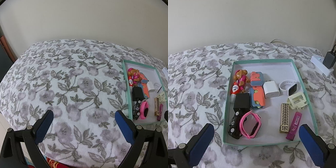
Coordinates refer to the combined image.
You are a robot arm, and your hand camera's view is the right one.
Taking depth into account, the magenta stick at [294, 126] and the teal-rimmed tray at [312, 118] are 0.057 m apart.
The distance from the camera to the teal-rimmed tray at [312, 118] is 0.221 m.
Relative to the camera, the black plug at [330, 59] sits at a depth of 0.309 m.
